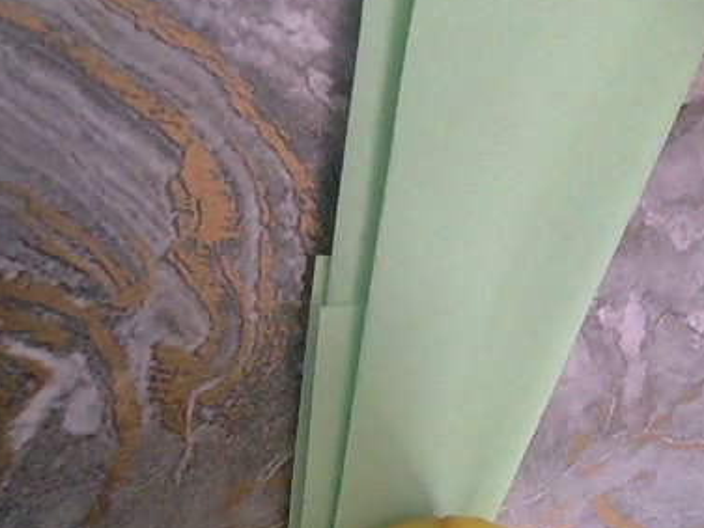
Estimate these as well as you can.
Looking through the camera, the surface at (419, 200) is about 85 millimeters away.
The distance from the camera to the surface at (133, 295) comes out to 72 millimeters.
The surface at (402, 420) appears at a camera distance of 87 millimeters.
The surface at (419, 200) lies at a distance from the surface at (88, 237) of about 36 millimeters.
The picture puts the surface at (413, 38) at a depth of 82 millimeters.
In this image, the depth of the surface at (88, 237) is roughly 70 millimeters.
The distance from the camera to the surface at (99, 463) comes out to 72 millimeters.
